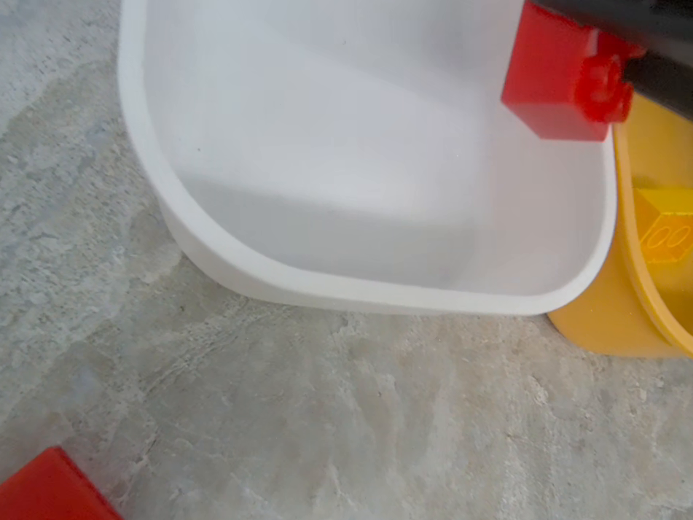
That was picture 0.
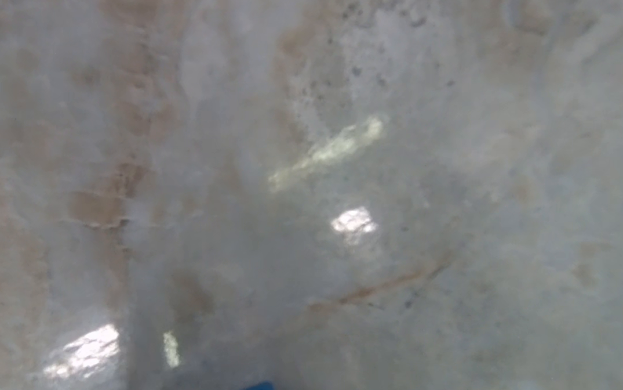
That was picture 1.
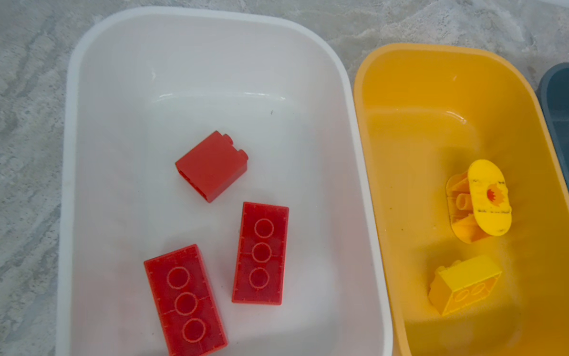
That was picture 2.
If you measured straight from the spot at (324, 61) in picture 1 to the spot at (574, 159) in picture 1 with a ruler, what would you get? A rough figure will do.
The distance is about 6 cm.
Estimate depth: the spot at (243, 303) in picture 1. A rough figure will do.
Roughly 9 cm from the viewpoint.
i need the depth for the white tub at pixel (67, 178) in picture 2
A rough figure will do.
About 18 cm.
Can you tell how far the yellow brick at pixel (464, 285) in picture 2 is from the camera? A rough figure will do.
I'd say 21 cm.
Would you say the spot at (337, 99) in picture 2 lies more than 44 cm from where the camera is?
No.
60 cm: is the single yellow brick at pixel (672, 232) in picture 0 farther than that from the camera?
No.
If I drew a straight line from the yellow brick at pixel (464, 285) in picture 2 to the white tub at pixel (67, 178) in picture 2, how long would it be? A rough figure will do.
25 cm or so.
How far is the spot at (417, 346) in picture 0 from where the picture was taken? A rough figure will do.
Roughly 21 cm.
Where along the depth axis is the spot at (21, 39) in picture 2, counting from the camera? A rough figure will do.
29 cm from the camera.
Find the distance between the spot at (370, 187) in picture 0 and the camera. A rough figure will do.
It's roughly 21 cm from the lens.
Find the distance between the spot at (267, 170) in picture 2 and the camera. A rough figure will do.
About 27 cm from the camera.
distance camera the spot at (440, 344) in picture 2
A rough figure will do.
The depth is 23 cm.
